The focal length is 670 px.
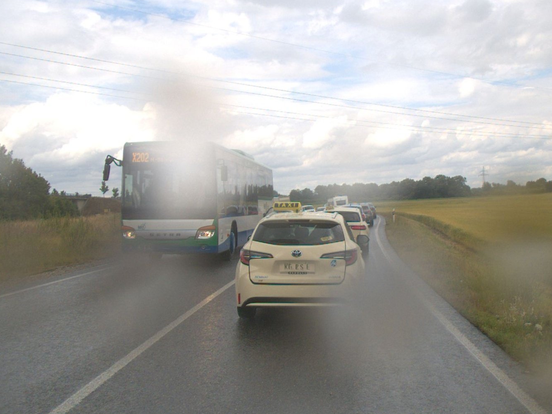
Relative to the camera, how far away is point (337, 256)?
8268 millimetres

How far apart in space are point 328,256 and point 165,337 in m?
2.17

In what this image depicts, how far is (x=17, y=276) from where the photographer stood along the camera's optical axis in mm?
16078

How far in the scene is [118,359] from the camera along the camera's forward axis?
22.5 feet

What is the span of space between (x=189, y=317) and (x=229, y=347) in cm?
130

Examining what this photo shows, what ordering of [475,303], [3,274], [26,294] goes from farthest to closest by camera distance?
1. [3,274]
2. [26,294]
3. [475,303]

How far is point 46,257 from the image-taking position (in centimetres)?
2308

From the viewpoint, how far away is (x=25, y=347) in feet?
24.4

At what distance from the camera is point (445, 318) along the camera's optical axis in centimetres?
924

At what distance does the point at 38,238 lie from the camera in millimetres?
24797

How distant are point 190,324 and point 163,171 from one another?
974 centimetres

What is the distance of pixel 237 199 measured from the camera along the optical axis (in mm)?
22892

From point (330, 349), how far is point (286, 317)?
118cm

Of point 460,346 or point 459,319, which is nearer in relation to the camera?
point 460,346

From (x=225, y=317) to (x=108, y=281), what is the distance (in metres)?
6.21

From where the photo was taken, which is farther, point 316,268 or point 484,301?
point 484,301

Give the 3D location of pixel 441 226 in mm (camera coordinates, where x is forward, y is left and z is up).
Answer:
(46994, -11760, -1327)

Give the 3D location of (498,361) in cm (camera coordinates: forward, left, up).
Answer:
(662, -223, -148)

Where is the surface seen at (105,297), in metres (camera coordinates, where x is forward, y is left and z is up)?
(11.58, 2.88, -1.47)

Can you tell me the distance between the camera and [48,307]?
10.6 m

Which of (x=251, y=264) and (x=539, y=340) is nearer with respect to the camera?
(x=539, y=340)

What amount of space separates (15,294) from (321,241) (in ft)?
21.2

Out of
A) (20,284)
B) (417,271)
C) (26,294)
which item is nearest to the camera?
(26,294)
